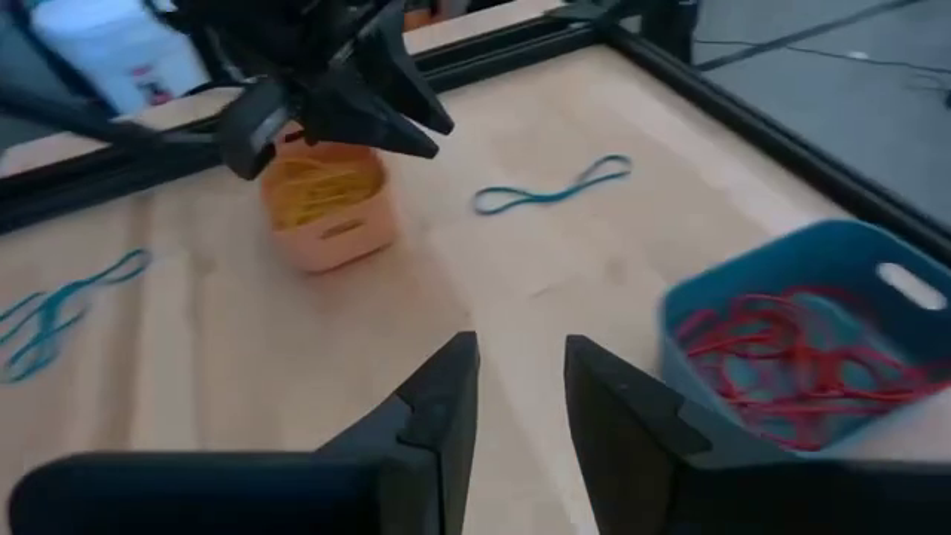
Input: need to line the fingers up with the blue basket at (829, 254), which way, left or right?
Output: Right.
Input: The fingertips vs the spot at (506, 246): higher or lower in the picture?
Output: In the picture, the fingertips appear lower than the spot at (506, 246).
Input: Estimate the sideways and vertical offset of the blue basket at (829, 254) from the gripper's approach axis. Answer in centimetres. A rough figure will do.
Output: It's 21 cm to the right and 4 cm down.
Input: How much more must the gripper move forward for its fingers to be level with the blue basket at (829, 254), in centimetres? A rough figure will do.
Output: Roughly 19 cm ahead of the tips.
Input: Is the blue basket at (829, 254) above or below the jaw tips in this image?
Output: The blue basket at (829, 254) appears above the jaw tips in the image.
